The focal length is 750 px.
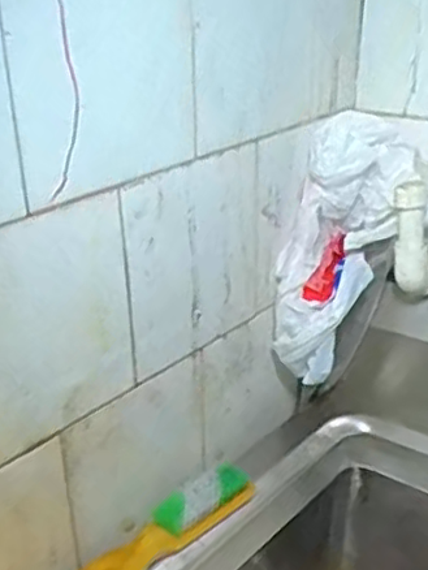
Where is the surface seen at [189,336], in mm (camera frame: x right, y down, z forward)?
(-20, 41, 585)

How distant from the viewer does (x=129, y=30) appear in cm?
47.0

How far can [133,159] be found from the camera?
497mm

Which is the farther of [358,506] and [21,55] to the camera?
[358,506]

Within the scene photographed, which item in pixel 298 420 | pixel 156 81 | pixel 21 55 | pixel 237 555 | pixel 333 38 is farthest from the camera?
pixel 298 420

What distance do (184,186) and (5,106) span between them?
164 mm

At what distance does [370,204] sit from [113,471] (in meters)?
0.322

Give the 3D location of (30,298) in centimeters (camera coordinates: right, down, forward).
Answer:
(-11.2, 0.9, 45.2)

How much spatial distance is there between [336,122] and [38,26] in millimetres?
292

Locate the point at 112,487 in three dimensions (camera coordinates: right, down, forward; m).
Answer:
(-0.077, 0.154, 0.553)

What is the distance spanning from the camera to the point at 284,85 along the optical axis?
24.27 inches

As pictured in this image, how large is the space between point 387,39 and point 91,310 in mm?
367

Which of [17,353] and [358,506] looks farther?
[358,506]

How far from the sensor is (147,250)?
52.6cm

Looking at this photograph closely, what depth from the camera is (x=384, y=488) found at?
66.3cm

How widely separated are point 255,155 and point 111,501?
0.292 m

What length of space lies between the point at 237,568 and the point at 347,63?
0.436m

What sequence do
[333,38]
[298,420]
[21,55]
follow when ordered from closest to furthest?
[21,55], [333,38], [298,420]

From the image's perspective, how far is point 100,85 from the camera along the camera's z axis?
457 mm

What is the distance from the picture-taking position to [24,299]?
0.449 m

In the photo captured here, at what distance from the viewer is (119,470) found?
556 mm

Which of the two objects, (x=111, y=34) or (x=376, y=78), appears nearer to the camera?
(x=111, y=34)

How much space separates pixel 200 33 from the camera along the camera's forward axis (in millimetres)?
525
